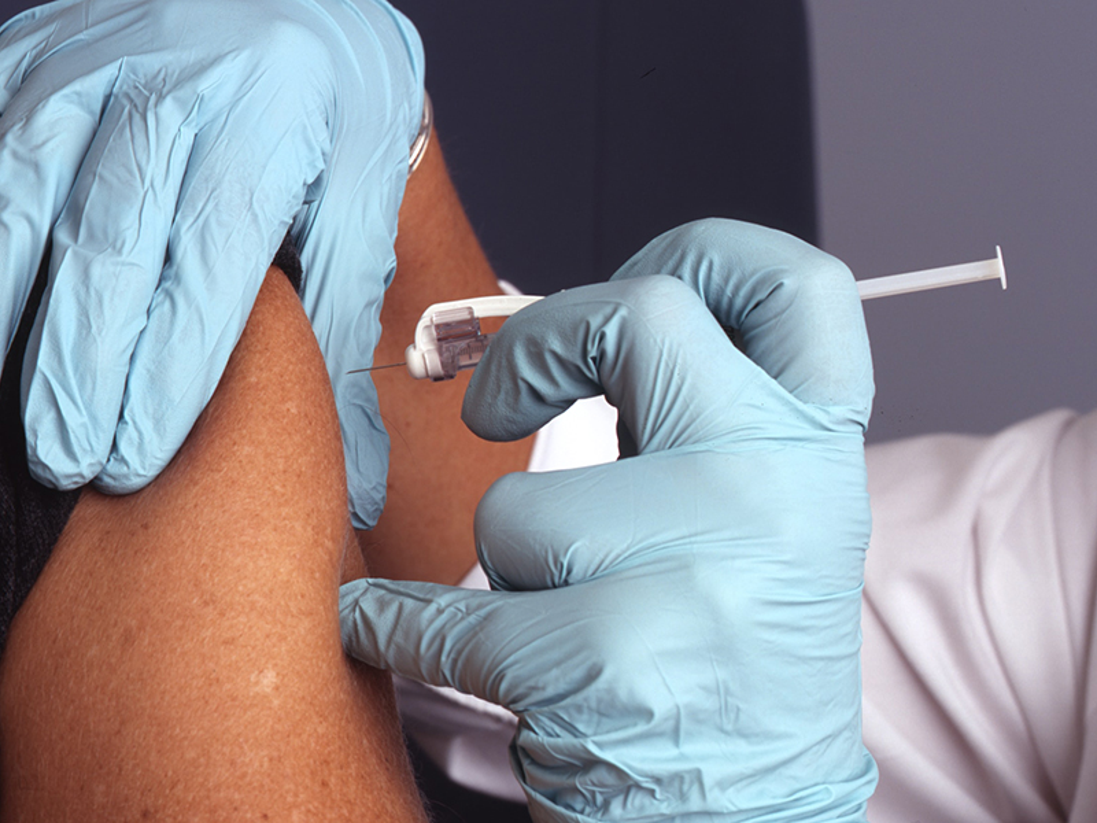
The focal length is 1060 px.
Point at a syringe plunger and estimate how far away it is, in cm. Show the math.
Pixel: (934, 279)
Endpoints: (859, 291), (1004, 268)
Span in pixels = sqrt((1004 - 859)^2 + (291 - 268)^2) = 147 px
Actual span ≈ 2.9 cm
Distance from the camera = focal length * actual span / span in pixels = 1060 * 2.9 / 147 = 20.9 cm
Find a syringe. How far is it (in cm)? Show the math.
Pixel: (466, 335)
Endpoints: (355, 371), (1004, 268)
Span in pixels = sqrt((1004 - 355)^2 + (371 - 268)^2) = 657 px
Actual span ≈ 13.7 cm
Distance from the camera = focal length * actual span / span in pixels = 1060 * 13.7 / 657 = 22.1 cm
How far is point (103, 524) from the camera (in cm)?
19.9
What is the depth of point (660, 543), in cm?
17.9
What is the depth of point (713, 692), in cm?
17.6
